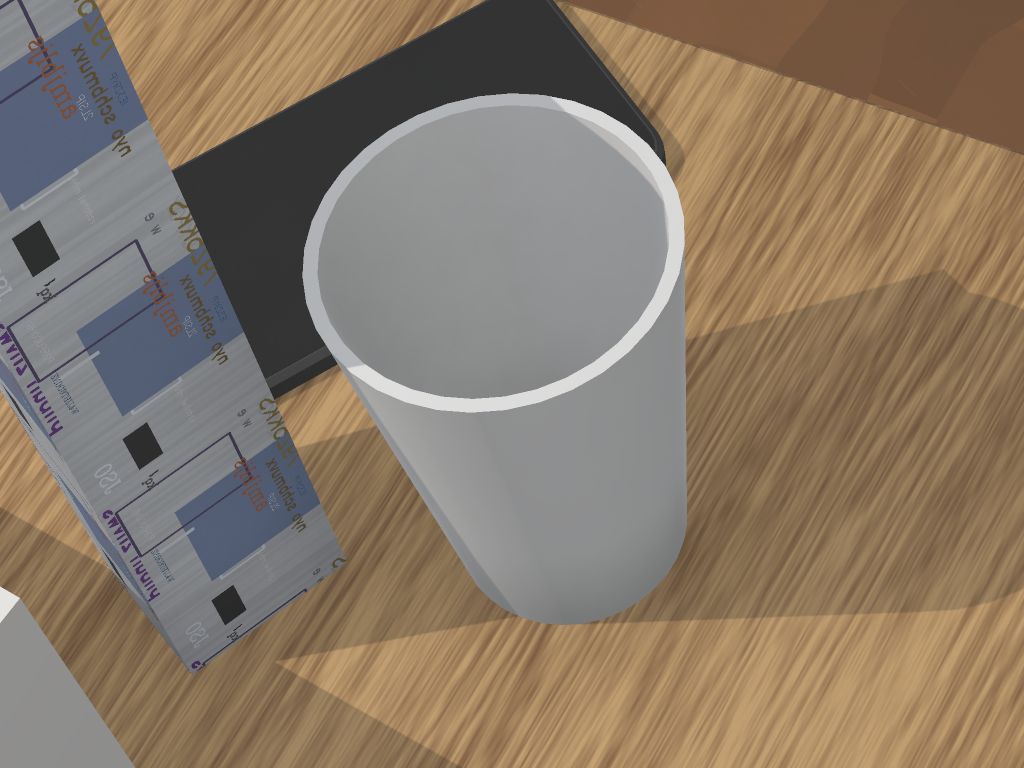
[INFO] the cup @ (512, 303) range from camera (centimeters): 58
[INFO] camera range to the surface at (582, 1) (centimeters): 158
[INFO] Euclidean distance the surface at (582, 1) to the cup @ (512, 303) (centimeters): 102
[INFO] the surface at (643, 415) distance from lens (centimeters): 53
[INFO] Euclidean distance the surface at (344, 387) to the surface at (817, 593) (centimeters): 13
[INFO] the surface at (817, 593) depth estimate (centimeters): 59
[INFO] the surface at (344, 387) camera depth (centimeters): 64
